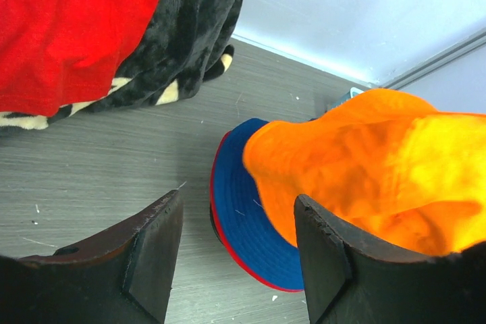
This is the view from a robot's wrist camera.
Centering the tool tip on the orange hat seen at (413, 169) calls for a sideways translation of 0.125 m right.
Measured against the claw, the blue hat seen at (262, 252) lies right.
The distance from the camera to the blue hat seen at (262, 252) is 0.343 m.
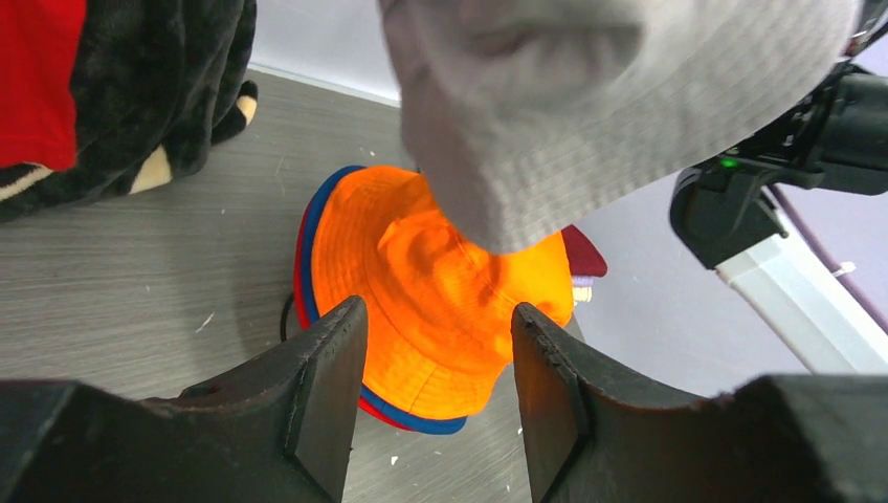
Centering the tool tip on the orange brim seen at (433, 392) calls for a sideways translation of 0.006 m left.
The distance from the camera to the orange brim seen at (433, 392) is 0.360 m.
